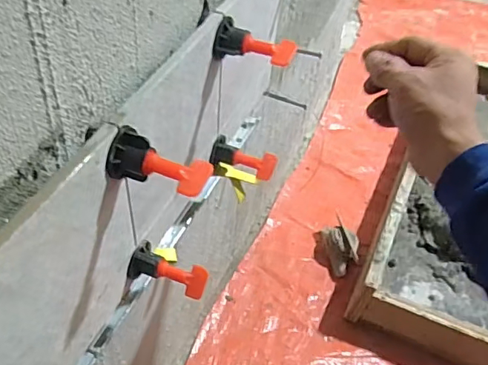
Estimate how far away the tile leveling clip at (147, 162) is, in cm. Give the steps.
Opposite edges: (109, 147), (202, 189)
Physical size ~ 6.1 cm
Apparent size = sqrt((202 - 109)**2 + (189 - 147)**2) = 102 px
Focal length ~ 480 px
Depth = focal length * physical size / apparent size = 480 * 6.1 / 102 = 28.7 cm
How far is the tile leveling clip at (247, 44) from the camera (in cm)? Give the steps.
Opposite edges: (215, 33), (290, 63)
Physical size ~ 6.1 cm
Apparent size = sqrt((290 - 215)**2 + (63 - 33)**2) = 81 px
Depth = focal length * physical size / apparent size = 480 * 6.1 / 81 = 36.1 cm
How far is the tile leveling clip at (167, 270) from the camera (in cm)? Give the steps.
Opposite edges: (130, 257), (207, 281)
Physical size ~ 6.2 cm
Apparent size = sqrt((207 - 130)**2 + (281 - 257)**2) = 81 px
Depth = focal length * physical size / apparent size = 480 * 6.2 / 81 = 36.7 cm
